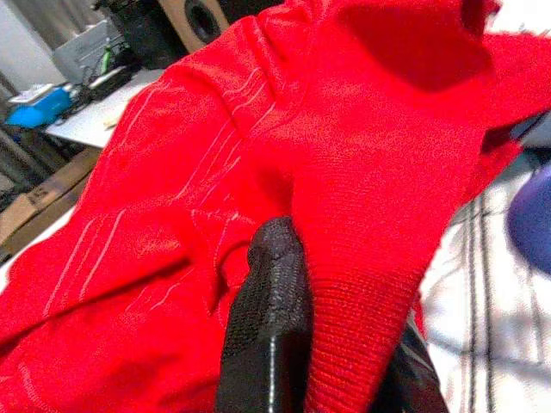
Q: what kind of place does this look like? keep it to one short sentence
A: it looks like a cluttered indoor room with a light-topped table and equipment in the background.
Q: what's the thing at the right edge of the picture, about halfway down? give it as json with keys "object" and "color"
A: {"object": "rounded object, partly out of view", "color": "purple-blue"}
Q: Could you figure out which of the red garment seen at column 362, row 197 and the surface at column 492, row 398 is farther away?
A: surface at column 492, row 398
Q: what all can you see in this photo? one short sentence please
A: there's a red piece of clothing, black gripper fingers, striped fabric, a rounded purple-blue object, and a cluttered table with a blue item and some dark equipment in the background.
